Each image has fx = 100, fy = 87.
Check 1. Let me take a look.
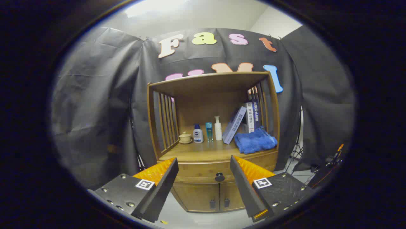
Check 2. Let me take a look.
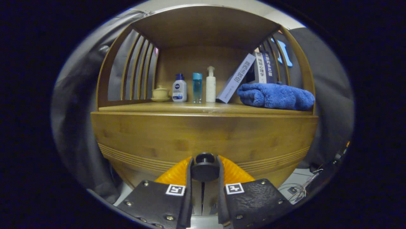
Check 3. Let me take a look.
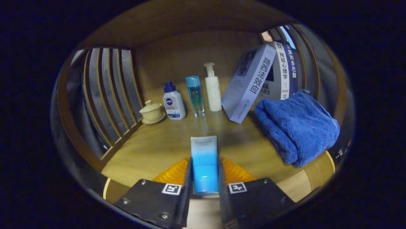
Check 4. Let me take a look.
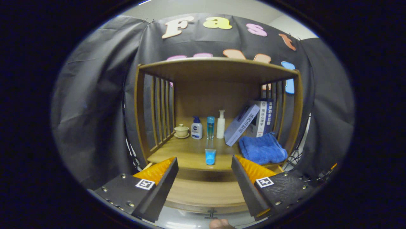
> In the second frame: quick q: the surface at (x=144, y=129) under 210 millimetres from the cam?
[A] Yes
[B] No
A
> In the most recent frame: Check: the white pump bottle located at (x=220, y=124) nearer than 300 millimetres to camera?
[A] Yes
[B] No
B
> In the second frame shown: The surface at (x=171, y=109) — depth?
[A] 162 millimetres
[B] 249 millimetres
A
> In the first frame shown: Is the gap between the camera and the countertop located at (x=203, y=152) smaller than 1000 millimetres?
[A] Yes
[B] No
A
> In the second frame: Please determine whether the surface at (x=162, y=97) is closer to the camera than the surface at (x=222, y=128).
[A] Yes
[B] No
B
